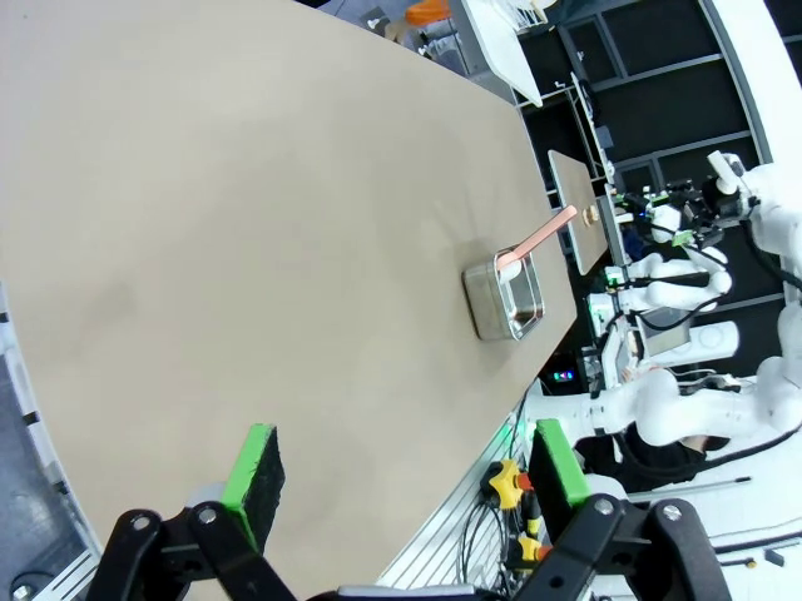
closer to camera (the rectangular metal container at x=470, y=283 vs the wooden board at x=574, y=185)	The rectangular metal container.
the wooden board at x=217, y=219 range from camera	31.2 centimeters.
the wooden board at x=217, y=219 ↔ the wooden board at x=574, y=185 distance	220.9 centimeters.
